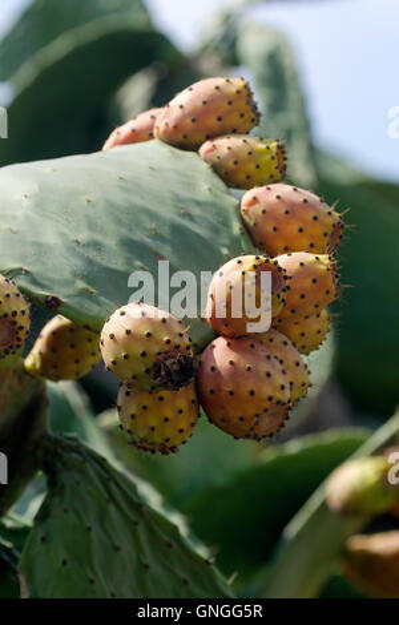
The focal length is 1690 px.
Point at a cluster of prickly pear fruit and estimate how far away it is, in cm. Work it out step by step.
Location: (242, 322)
Opposite edges: (213, 420), (245, 80)
Span in pixels = √((245 - 213)² + (420 - 80)²) = 342 px
Real span ≈ 21.4 cm
Distance from the camera = focal length × real span / span in pixels = 1690 × 21.4 / 342 = 105.7 cm
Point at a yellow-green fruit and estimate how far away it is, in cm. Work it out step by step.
Location: (208, 112)
Opposite edges: (154, 130), (252, 97)
Span in pixels = √((252 - 154)² + (130 - 97)²) = 103 px
Real span ≈ 7.4 cm
Distance from the camera = focal length × real span / span in pixels = 1690 × 7.4 / 103 = 121.4 cm
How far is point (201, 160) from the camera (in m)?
1.212
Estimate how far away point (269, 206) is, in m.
1.141
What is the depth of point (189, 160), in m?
1.210
